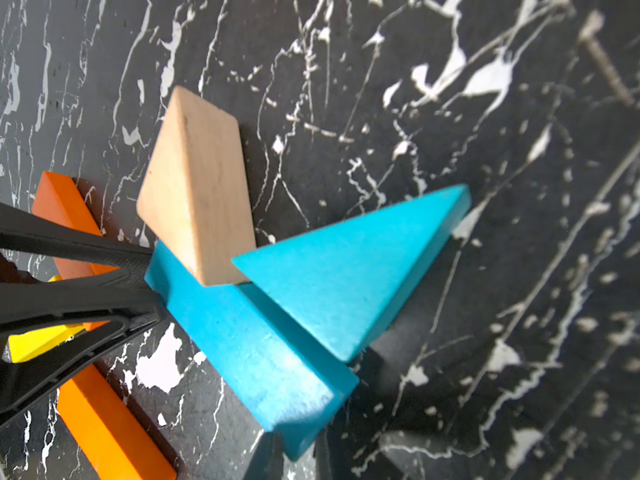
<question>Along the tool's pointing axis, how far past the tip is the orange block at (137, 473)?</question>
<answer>approximately 2.1 centimeters</answer>
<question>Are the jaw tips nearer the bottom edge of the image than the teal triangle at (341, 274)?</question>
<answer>yes</answer>
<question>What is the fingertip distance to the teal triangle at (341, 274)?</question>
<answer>approximately 5.9 centimeters</answer>
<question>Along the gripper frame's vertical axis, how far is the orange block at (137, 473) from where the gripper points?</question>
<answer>4.8 centimeters down</answer>
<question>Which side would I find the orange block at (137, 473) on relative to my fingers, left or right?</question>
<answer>left</answer>
